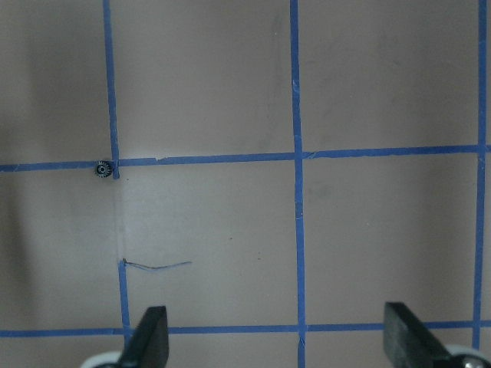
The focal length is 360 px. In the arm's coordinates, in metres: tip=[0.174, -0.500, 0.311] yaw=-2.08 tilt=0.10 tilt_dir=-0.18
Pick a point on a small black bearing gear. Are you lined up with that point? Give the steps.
Small black bearing gear: at (103, 170)
Spot straight below the gripper: (266, 225)
Offset right in the image ≈ -0.216 m
Offset up in the image ≈ 0.079 m
Image right, in the arm's axes = (cos(yaw), sin(yaw)) = (cos(-2.08), sin(-2.08)) = (-0.487, -0.873)
Image up, in the arm's axes = (-sin(yaw), cos(yaw)) = (0.873, -0.487)
Move = offset right × image right + offset up × image up = -0.216 × (-0.487, -0.873) + 0.079 × (0.873, -0.487) = (0.174, 0.150) m
New position = tip + move = (0.174, -0.500) + (0.174, 0.150) = (0.348, -0.350) m
Distance to move = √(0.174² + 0.150²) = 0.230 m
Lined up (within 0.02 m)? 0.230 ≥ 0.02, so no
